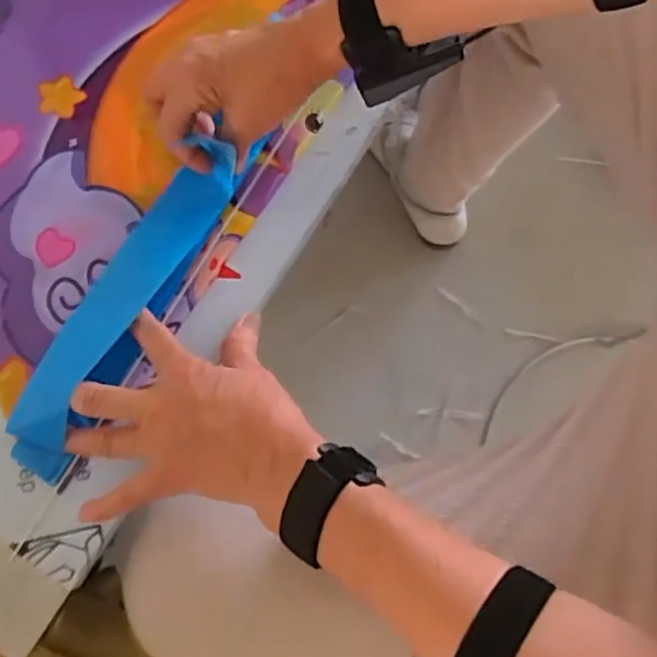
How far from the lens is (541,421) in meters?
0.940

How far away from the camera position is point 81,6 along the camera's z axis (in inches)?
20.96

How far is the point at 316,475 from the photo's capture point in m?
0.374

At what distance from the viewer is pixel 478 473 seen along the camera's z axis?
0.464 meters

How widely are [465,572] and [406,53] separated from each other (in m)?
0.281

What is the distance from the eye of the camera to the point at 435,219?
2.998 feet

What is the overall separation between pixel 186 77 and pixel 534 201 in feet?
2.272

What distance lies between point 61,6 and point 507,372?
0.690 m

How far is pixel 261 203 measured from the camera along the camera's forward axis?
506 mm

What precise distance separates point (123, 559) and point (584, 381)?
0.646 metres

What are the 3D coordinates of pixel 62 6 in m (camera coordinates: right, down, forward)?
(-0.215, -0.260, 0.531)

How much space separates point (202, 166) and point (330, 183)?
10.6 cm

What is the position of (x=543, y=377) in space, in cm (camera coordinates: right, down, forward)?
(27.6, 5.8, 95.1)

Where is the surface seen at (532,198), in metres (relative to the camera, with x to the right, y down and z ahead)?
(0.283, -0.189, 1.001)

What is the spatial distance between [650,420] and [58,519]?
371 mm

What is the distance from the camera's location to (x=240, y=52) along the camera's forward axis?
0.415m

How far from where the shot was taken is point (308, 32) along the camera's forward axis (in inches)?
15.79

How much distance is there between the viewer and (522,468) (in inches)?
17.86
